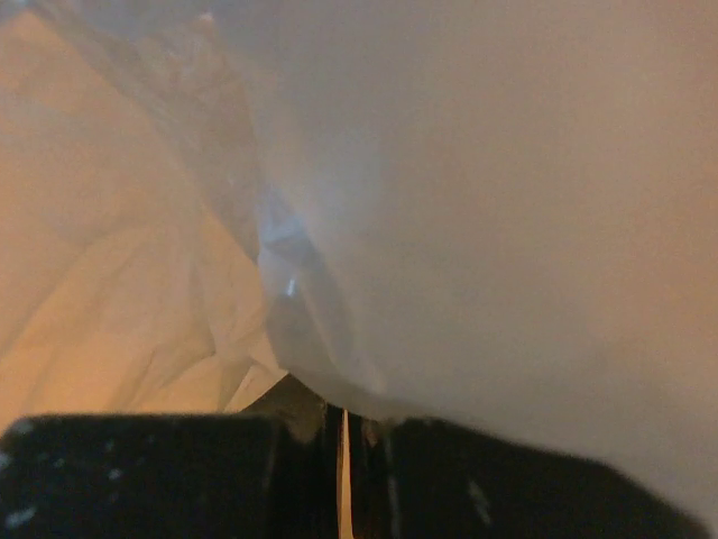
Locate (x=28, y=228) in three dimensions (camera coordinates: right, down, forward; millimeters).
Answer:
(-113, -14, 163)

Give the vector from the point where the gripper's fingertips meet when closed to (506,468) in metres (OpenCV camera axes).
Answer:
(0.014, -0.004, -0.118)

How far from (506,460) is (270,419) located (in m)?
0.016

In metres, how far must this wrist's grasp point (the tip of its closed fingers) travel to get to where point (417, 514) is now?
0.120

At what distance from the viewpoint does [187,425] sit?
0.033 m

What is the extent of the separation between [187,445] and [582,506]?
26 millimetres

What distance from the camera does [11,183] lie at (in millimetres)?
157

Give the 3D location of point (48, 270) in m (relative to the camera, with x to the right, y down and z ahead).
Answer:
(-0.110, 0.000, 0.168)

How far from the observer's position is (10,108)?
14.9cm

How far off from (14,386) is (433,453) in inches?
8.06

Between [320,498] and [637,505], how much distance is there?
0.035 m

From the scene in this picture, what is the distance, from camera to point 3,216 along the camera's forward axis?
160 millimetres

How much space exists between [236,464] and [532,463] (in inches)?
0.77

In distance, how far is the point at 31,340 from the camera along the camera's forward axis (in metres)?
0.177

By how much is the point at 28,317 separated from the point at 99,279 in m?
0.032

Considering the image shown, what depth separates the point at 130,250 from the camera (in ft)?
0.551

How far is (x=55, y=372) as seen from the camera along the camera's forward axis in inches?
7.04

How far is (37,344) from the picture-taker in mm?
177

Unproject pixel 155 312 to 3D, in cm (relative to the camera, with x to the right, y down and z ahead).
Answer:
(-7.3, 1.5, 17.2)

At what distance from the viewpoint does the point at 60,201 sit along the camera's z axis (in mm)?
160
